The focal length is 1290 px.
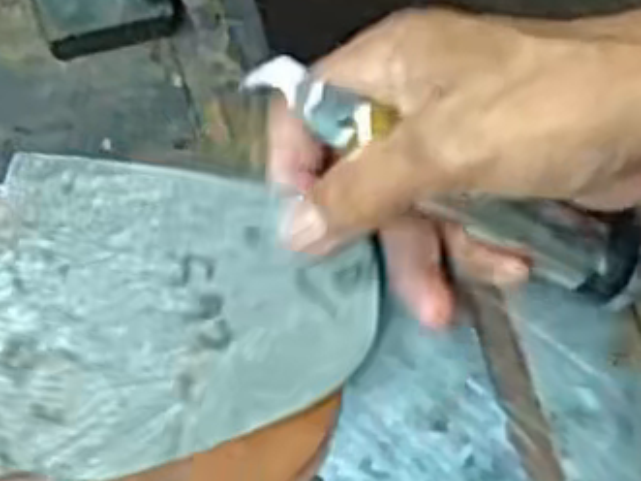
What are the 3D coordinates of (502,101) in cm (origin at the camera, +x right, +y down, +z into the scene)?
(5.0, -3.8, 35.9)

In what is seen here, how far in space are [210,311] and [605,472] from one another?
0.137m

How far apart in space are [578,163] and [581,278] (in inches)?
2.61

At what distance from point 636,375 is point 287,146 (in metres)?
0.141

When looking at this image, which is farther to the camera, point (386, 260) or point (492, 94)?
point (386, 260)

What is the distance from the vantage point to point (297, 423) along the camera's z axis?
421 mm

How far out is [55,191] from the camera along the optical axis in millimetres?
389

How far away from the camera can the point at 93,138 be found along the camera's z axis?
49.3 centimetres

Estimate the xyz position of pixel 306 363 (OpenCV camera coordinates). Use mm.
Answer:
(-4, 39, 415)

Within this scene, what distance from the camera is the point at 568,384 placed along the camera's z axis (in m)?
0.436

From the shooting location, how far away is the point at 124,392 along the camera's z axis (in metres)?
0.403

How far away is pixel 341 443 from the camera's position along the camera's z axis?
42.2 centimetres

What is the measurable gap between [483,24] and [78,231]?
0.137 metres

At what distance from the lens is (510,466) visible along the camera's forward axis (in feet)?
1.390

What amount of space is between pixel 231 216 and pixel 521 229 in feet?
0.305

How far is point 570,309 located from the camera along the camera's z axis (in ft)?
1.451

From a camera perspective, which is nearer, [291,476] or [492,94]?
[492,94]

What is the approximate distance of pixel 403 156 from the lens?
375 millimetres

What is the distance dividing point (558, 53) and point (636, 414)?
5.36 inches

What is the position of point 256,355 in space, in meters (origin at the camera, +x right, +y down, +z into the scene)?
(-0.020, 0.037, 0.410)
